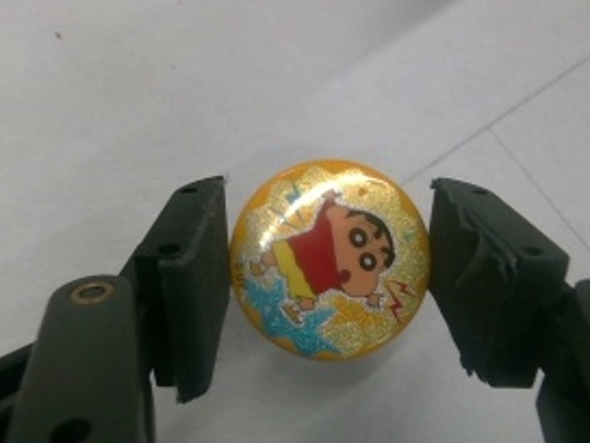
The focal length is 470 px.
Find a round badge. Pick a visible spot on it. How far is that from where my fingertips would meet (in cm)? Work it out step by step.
Where the fingertips would meet: pixel (318, 240), depth ≈ 10.8 cm
Round badge: pixel (330, 255), depth ≈ 9.3 cm
Ahead = object depth - fingertip depth = 9.3 - 10.8 = -1.5 cm
Right of the fingertips ≈ 0.2 cm
Down from the fingertips ≈ 0.4 cm
Distance = √(ahead² + right² + down²) = √((-1.5)² + 0.2² + 0.4²) = 1.6 cm
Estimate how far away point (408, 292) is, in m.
0.095
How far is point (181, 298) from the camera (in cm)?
7.9
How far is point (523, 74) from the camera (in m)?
0.152
